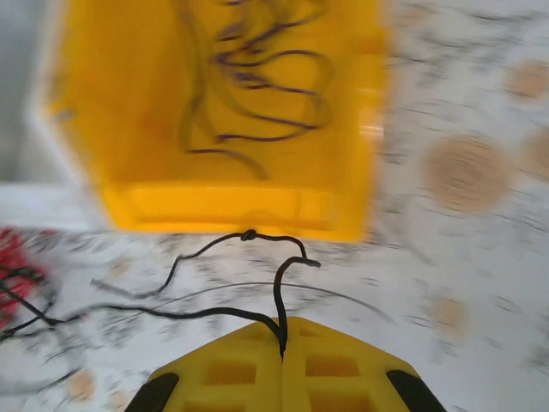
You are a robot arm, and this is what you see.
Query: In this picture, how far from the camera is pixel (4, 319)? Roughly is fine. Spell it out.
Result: twenty-one centimetres
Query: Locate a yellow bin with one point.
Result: (232, 210)
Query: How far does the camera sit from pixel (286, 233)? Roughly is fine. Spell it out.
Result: fifteen centimetres
